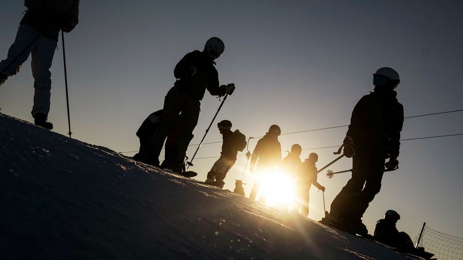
[INFO] d(the ski pants at (37, 64), the person wearing helmet at (38, 37)): 27 centimeters
[INFO] the ski pants at (37, 64) distance from viewpoint: 455 centimeters
